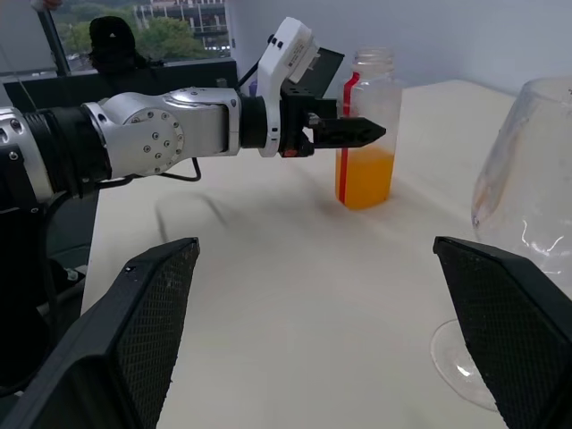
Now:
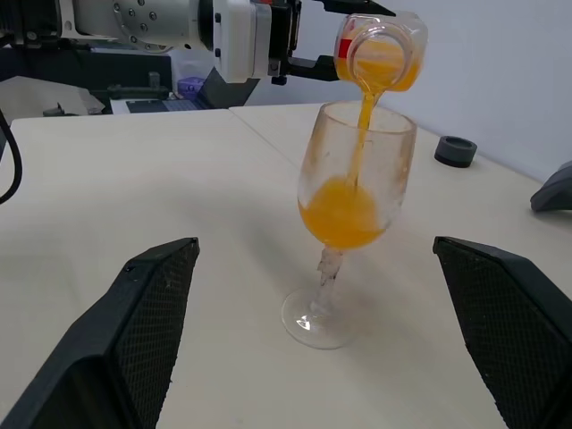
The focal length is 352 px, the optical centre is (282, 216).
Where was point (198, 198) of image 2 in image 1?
[294, 206]
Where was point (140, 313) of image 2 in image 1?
on the gripper
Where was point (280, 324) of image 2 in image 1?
[419, 360]
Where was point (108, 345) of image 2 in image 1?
on the gripper
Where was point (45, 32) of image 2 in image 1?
moved
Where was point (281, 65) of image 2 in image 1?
moved
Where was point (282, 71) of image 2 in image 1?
moved
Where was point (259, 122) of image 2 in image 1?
hidden
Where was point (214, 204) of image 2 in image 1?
[312, 211]
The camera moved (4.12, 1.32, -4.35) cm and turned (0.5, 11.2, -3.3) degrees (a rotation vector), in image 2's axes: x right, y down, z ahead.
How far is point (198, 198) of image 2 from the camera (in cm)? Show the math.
Match in image 1: (294, 206)
Lens distortion: small
With the camera's turn undone = (294, 206) rotated by (-0.5, -11.2, 3.3) degrees = (225, 208)
Shift in x = 225 − 198 = 27 px
Pixels from centre = 225 − 282 = -57 px
Depth = (focal length × move right − pixels from centre × move ahead) / shift = (352 × 4.12 − (-57) × (-4.35)) / 27 = (1450.24 − 247.95) / 27 = 1202.29 / 27 = 44.5 cm
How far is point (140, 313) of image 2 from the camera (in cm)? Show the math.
Match in image 1: it moves with the camera, so can't triangulate
Depth ≈ 6.6 cm
